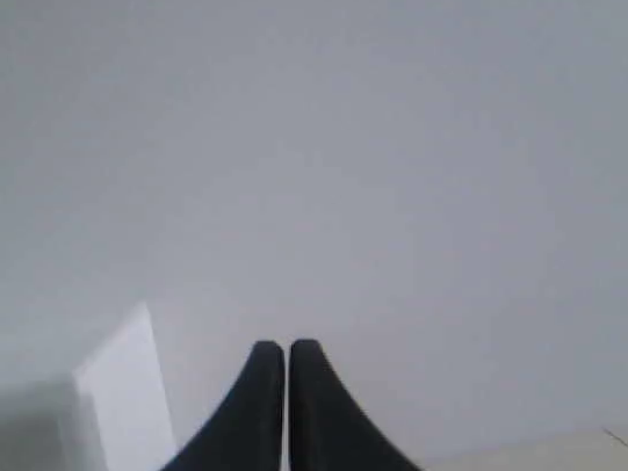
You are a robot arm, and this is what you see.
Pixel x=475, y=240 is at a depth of 0.68 m.
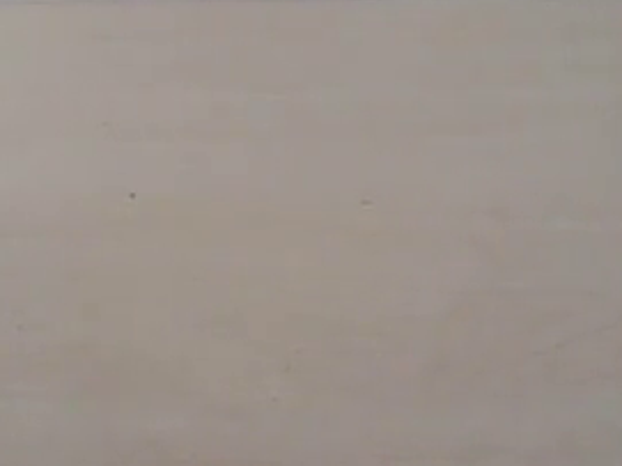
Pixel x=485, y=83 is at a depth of 0.60 m.
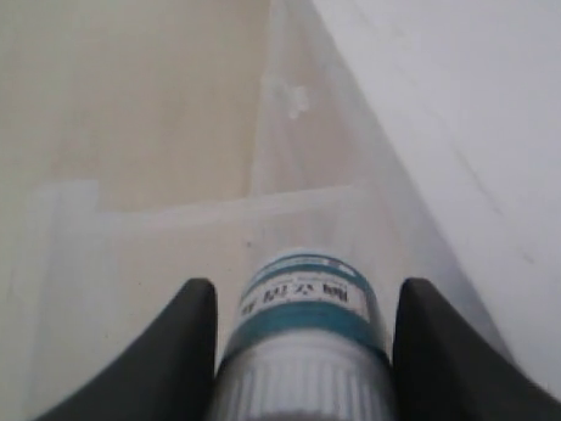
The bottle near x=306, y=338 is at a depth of 0.10 m.
